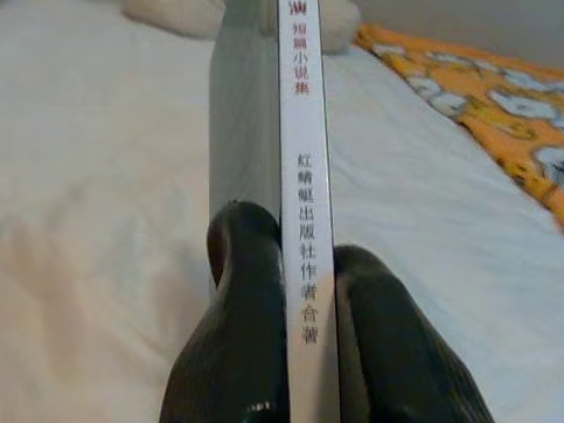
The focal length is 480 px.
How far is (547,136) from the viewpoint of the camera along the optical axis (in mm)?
824

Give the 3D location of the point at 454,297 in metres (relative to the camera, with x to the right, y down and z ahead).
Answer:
(0.146, 0.073, 0.409)

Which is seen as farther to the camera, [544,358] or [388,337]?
[544,358]

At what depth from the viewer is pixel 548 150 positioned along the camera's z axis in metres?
0.761

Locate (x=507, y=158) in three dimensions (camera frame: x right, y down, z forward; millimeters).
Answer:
(324, -76, 699)

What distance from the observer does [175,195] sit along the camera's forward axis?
0.431 m

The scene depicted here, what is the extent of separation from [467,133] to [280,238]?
0.758 metres

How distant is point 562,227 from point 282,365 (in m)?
0.600

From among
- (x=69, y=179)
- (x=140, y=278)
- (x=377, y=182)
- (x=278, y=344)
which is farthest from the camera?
(x=377, y=182)

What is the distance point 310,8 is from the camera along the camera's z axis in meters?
0.099

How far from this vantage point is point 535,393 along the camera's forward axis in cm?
33.6

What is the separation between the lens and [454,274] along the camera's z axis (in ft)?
1.440

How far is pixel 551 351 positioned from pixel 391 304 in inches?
14.85

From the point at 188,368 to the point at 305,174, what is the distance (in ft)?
0.134

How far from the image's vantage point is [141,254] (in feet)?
1.157

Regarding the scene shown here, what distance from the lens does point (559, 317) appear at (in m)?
0.421

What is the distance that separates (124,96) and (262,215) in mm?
557

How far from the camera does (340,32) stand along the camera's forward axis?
38.82 inches

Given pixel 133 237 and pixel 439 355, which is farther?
pixel 133 237

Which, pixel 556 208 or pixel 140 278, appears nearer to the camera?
pixel 140 278

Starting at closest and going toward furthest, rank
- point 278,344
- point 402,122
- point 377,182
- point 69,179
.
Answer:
point 278,344 → point 69,179 → point 377,182 → point 402,122

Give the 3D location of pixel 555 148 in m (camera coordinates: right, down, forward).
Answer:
(0.434, -0.099, 0.773)
